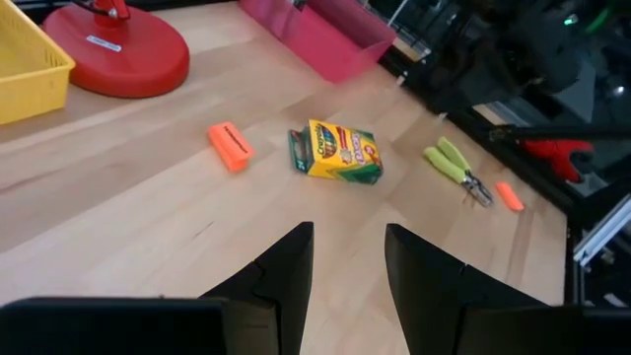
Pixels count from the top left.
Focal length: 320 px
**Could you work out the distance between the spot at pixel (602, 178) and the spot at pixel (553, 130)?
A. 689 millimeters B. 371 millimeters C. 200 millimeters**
C

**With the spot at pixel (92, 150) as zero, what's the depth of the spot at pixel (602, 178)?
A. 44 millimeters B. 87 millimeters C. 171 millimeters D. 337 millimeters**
D

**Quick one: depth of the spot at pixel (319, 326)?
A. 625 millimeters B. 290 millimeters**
B

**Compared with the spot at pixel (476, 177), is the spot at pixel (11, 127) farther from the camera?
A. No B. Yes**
A

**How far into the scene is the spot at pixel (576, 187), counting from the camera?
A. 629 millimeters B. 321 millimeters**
A

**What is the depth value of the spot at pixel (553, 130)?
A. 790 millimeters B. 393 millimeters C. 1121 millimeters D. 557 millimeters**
D

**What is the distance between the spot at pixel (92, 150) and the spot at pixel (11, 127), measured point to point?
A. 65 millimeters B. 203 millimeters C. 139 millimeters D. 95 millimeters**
A

